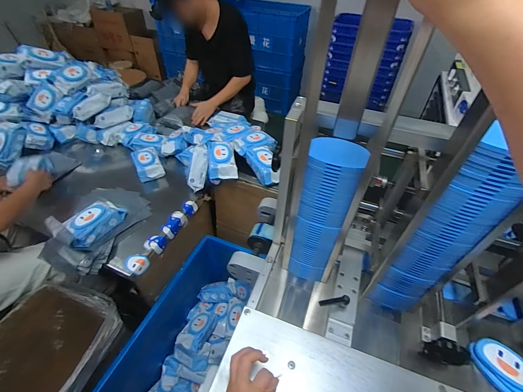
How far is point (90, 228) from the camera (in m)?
0.90
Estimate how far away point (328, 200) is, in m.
0.51
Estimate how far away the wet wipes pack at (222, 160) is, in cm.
107.6
